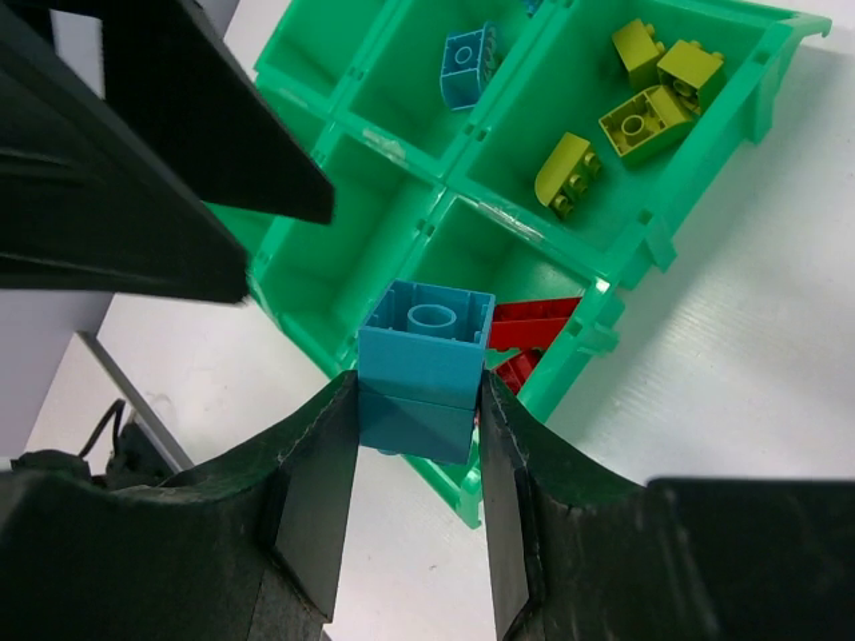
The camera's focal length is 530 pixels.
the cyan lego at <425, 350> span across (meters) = 0.031
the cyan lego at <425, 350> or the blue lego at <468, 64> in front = cyan lego
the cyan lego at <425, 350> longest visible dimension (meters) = 0.048
